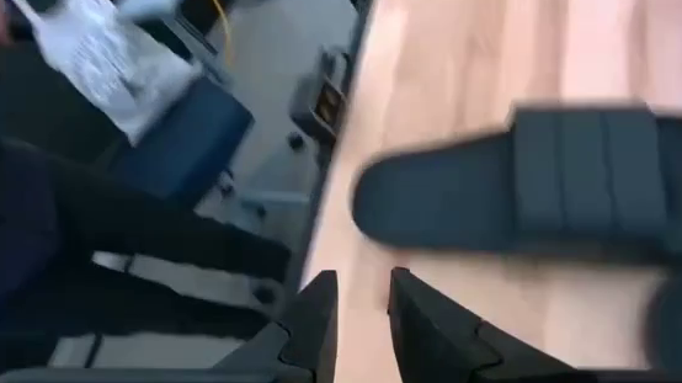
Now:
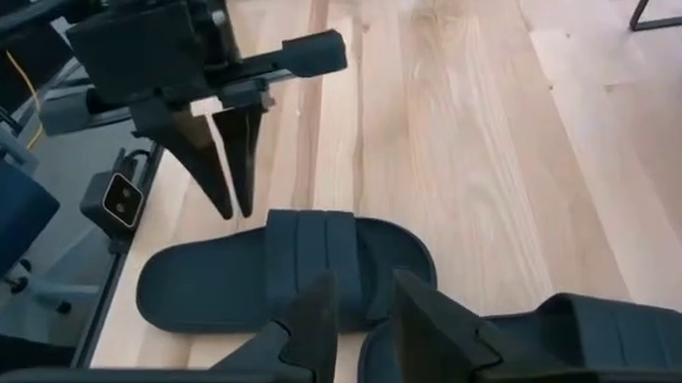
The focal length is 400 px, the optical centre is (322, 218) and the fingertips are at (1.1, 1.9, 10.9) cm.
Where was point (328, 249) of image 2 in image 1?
[611, 158]
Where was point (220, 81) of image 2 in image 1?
out of view
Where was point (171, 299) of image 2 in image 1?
[389, 214]
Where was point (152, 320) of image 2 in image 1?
[371, 234]
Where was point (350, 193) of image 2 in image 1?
[623, 85]
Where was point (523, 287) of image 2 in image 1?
out of view
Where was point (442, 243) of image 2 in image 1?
out of view
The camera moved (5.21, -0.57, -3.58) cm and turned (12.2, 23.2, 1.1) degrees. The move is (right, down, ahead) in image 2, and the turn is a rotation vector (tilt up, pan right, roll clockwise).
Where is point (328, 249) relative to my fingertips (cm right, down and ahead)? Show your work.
In image 1: (611, 158)
Lens distortion: small
Without the rotation = (611, 158) rotated by (-12.2, -23.2, -1.1) degrees = (410, 244)
Disparity in x = 410 - 328 = 82 px
Pixels from centre = 410 - 322 = 88 px
Depth = (focal length × move right - pixels from centre × move ahead) / disparity = (400 × 5.21 - 88 × (-3.58)) / 82 = (2084 - (-315.04)) / 82 = 2399.04 / 82 = 29.3 cm
Right of the camera = (x - centre x) × depth / focal length = (328 - 322) × 29.3 / 400 = 0.4 cm
Down from the camera = (y - centre y) × depth / focal length = (249 - 218) × 29.3 / 400 = 2.3 cm
From the fingertips = (right, down, depth) - fingertips = (0.4, 2.3, 29.3) - (1.1, 1.9, 10.9) = (-0.7, 0.4, 18.4) cm
Between the fingers? no
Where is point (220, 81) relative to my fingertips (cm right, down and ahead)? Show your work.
In image 1: out of view, so can't triangulate
Depth by eye ≈ 22.9 cm
Right of the camera = (x - centre x) × depth / focal length = (220 - 322) × 22.9 / 400 = -5.8 cm
Down from the camera = (y - centre y) × depth / focal length = (81 - 218) × 22.9 / 400 = -7.8 cm
From the fingertips = (right, down, depth) - fingertips = (-5.8, -7.8, 22.9) - (1.1, 1.9, 10.9) = (-6.9, -9.7, 12.0) cm
Between the fingers? no
